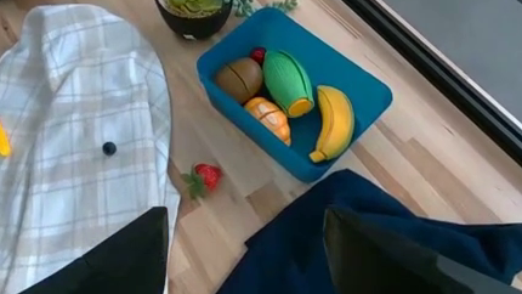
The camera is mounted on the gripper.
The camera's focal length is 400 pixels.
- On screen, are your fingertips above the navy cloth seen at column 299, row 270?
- Yes
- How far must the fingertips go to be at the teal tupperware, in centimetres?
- ~37.1 cm
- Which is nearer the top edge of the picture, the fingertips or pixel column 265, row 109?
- Pixel column 265, row 109
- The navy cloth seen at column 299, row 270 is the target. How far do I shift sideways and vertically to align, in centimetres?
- Right by 7.4 cm; down by 19.1 cm
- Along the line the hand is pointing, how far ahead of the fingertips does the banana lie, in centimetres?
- ~32.6 cm
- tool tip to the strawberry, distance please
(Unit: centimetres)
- ~31.3 cm
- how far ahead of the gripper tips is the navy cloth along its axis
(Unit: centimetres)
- ~23.4 cm
